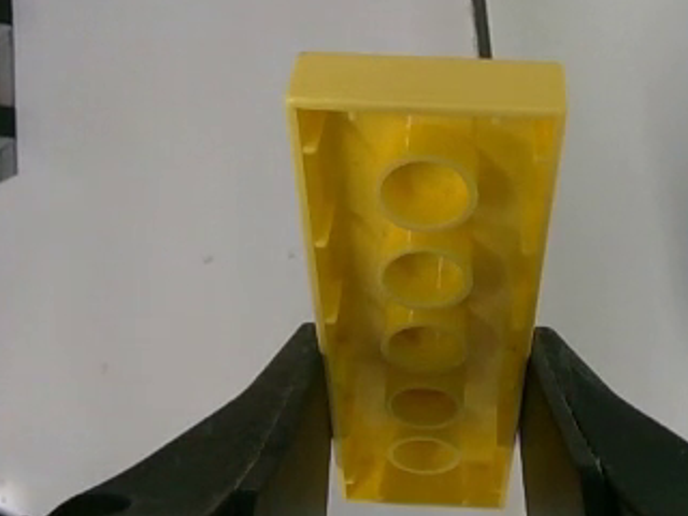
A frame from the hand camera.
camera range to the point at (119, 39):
66.7 centimetres
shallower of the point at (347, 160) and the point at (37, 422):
The point at (347, 160)
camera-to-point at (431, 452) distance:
14.7 centimetres
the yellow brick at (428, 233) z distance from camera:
11.0 centimetres
